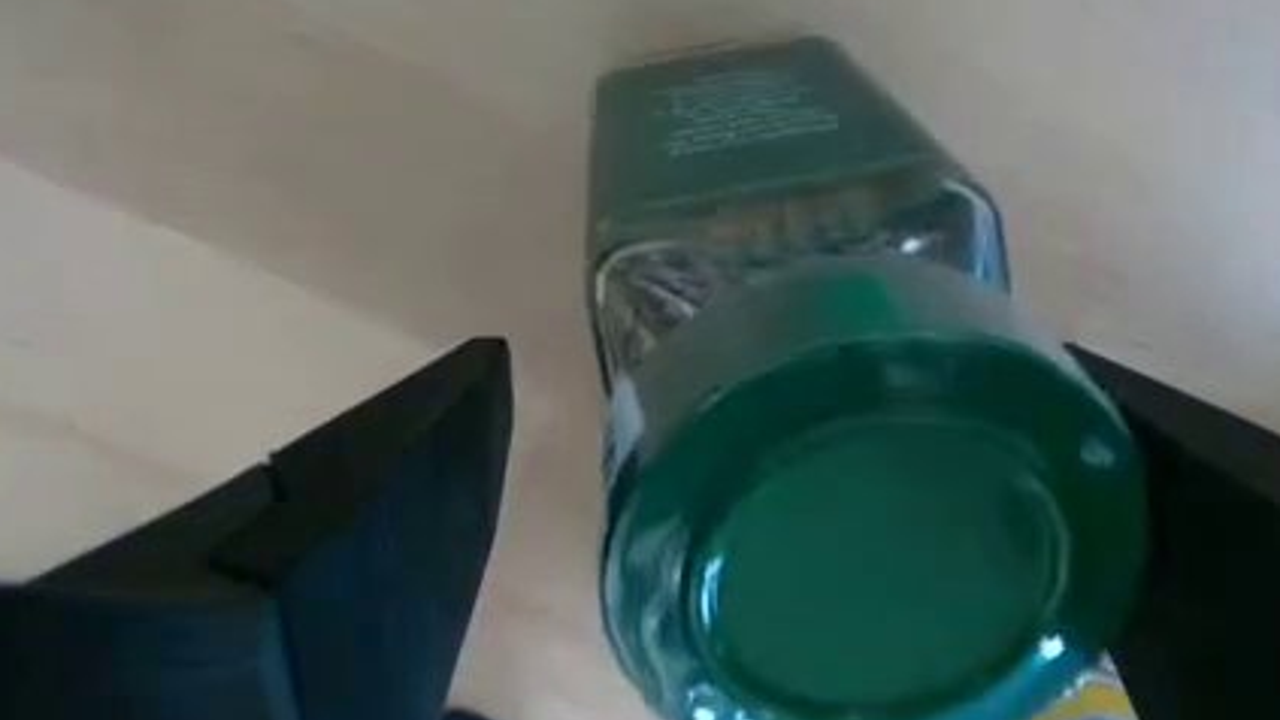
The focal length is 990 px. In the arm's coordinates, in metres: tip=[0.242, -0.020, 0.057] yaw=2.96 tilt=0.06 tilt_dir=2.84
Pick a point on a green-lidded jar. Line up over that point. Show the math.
Green-lidded jar: pixel (851, 434)
Spot straight below the gripper: (783, 386)
Gap right in the picture ≈ -0.001 m
Gap up in the picture ≈ 0.016 m (measured in the arm's xy plane; from this camera angle, the point appears below the landing spot)
Picture right, in the arm's axes = (cos(yaw), sin(yaw)) = (cos(2.96), sin(2.96)) = (-0.984, 0.181)
Picture up, in the arm's axes = (-sin(yaw), cos(yaw)) = (-0.181, -0.984)
Move = gap right · picture right + gap up · picture up = -0.001 · (-0.984, 0.181) + 0.016 · (-0.181, -0.984) = (-0.002, -0.016) m
Goal = tip + move = (0.242, -0.020) + (-0.002, -0.016) = (0.240, -0.036) m
Distance to move = √((-0.002)² + (-0.016)²) = 0.016 m
Lined up to begin with (within 0.02 m)? 0.016 < 0.02, so yes
